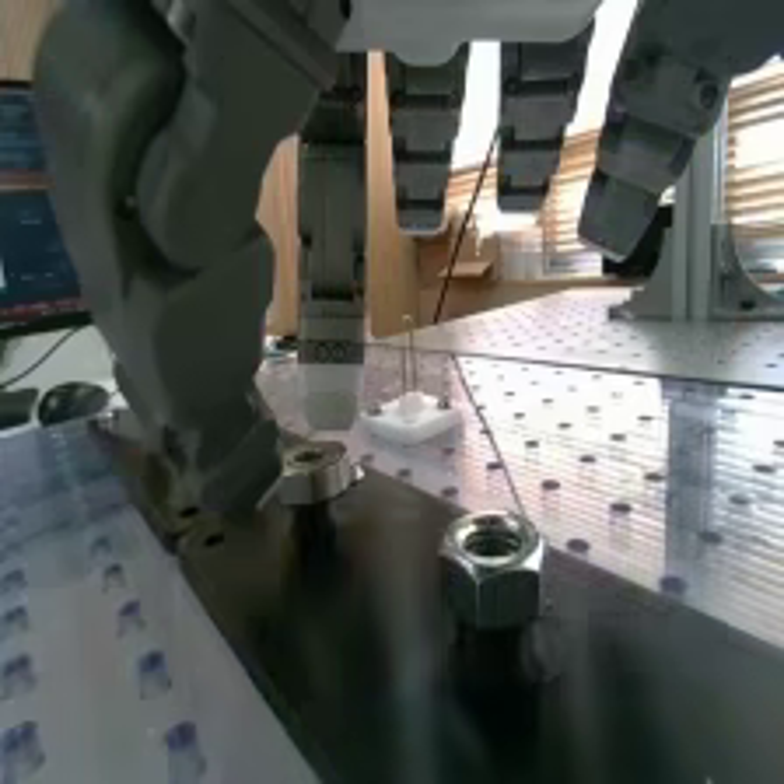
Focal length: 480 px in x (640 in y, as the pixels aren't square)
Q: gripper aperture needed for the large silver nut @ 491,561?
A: 1.7 cm
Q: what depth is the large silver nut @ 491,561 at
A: 8.3 cm
